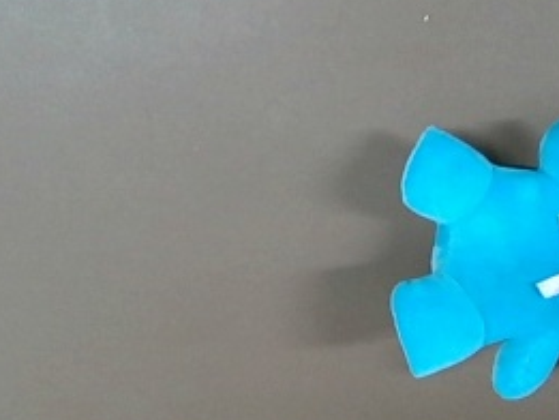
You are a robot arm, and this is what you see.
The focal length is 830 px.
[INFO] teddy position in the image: (551, 281)
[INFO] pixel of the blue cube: Not in view.
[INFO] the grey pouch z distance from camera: No grey pouch in this image.
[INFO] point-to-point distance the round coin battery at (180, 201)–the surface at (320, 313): Not in frame.
